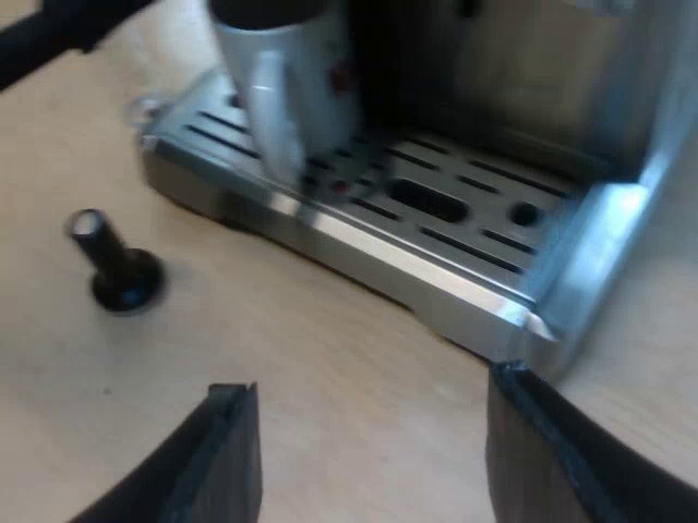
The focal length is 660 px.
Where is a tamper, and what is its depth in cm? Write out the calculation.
Position in the image: (113, 267)
Endpoints: (98, 210), (139, 308)
Span in pixels = sqrt((139 - 98)^2 + (308 - 210)^2) = 106 px
True span: about 7.1 cm
Depth = focal length * true span / span in pixels = 660 * 7.1 / 106 = 44.2 cm
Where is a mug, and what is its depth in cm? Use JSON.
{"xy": [290, 87], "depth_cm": 39.7}
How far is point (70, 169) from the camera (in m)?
0.528
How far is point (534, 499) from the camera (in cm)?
9.8
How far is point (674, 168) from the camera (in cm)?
47.5
